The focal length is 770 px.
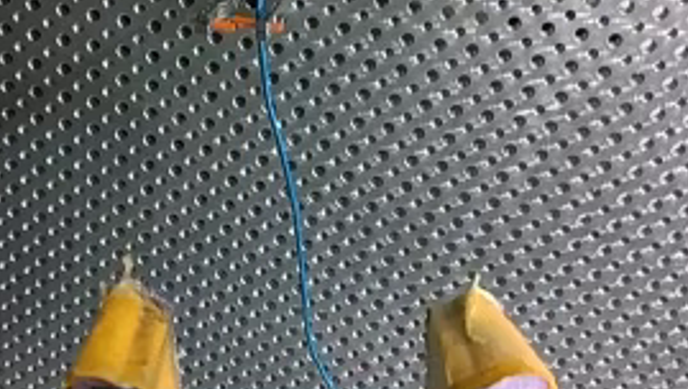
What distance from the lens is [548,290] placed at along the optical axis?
0.559 meters

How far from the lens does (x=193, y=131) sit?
52.3cm

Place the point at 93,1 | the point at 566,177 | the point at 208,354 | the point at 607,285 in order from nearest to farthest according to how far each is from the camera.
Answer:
the point at 93,1 < the point at 566,177 < the point at 607,285 < the point at 208,354

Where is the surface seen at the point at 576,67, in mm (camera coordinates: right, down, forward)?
(142, -77, 485)

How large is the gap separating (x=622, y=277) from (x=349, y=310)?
19.4 cm

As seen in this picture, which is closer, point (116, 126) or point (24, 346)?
point (116, 126)

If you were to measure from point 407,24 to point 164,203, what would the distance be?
21.5 centimetres

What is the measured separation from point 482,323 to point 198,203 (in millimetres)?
441

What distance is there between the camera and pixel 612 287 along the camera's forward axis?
0.554 metres

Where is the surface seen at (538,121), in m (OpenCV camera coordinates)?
(0.123, -0.046, 0.500)

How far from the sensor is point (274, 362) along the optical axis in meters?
0.610

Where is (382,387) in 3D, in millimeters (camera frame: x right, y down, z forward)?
(30, 153, 613)

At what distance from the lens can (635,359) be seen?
58.1 cm

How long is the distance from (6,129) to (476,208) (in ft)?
1.092

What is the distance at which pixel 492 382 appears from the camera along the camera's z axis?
0.112 m

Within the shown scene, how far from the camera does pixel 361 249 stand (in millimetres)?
554

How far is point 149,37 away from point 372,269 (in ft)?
0.742

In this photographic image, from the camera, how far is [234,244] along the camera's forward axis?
1.841 feet

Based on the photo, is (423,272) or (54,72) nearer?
(54,72)

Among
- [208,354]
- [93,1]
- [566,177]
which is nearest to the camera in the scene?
[93,1]

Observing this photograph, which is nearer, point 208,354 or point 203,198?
point 203,198

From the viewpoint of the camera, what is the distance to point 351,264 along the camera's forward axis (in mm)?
561

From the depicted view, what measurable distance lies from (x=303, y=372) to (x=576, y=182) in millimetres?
256
